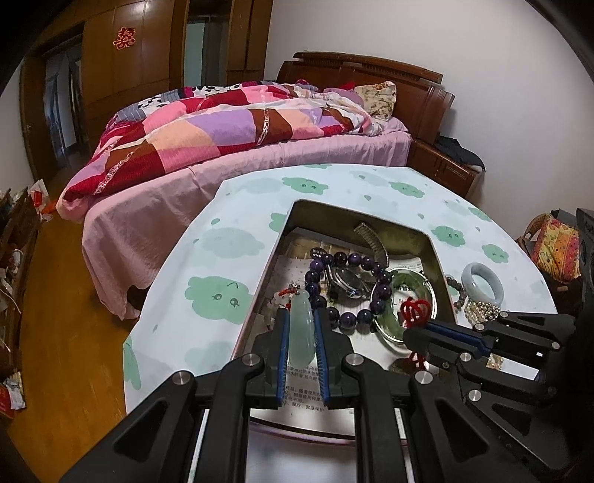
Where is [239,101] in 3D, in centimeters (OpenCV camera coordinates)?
(-29.5, -75.7, 90.4)

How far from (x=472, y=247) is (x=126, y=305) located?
3.311 feet

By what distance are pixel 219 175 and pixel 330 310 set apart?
2.214 feet

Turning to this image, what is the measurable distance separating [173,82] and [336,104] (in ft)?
7.419

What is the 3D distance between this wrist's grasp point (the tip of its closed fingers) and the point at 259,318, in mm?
49

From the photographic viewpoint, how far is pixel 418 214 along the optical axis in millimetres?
320

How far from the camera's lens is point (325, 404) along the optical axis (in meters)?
0.066

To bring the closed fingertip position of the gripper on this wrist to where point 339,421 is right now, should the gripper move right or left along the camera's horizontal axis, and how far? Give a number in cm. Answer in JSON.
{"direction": "right", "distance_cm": 2.6}

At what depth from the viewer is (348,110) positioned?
3.847 feet

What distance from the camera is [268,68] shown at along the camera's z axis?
8.307 ft

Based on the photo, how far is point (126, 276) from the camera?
0.626 metres

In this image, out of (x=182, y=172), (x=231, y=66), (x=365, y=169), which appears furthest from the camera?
(x=231, y=66)

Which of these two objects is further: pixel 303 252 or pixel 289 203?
pixel 289 203

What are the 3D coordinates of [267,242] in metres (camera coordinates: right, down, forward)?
(-0.033, -0.015, 0.231)

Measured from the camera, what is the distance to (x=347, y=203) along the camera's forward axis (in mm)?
307

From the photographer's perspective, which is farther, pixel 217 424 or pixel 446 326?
pixel 446 326

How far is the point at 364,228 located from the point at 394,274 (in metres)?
0.057

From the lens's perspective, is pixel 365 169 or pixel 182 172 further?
pixel 182 172

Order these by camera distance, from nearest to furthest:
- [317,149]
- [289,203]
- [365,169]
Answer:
1. [289,203]
2. [365,169]
3. [317,149]

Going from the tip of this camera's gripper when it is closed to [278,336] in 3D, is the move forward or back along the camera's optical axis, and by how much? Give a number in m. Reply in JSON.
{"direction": "back", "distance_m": 0.036}

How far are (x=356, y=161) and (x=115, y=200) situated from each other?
1093 millimetres

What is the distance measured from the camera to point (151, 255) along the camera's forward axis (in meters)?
0.661

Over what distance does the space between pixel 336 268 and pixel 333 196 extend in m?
0.148

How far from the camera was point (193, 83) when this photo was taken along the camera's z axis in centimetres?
259.1

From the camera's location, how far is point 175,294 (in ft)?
0.573

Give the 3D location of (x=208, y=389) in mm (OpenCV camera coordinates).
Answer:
(-32, 47, 66)

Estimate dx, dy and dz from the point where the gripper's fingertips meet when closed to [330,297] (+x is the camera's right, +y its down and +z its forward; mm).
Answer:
(28, 1, 66)
